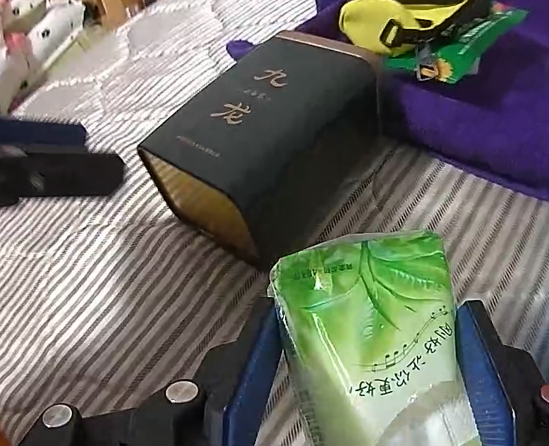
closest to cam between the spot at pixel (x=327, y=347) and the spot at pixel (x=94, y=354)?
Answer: The spot at pixel (x=327, y=347).
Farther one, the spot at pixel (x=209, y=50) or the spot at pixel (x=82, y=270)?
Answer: The spot at pixel (x=209, y=50).
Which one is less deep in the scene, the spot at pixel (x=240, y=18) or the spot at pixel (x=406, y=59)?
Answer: The spot at pixel (x=406, y=59).
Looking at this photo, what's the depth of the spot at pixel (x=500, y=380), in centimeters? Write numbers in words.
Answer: Seven centimetres.
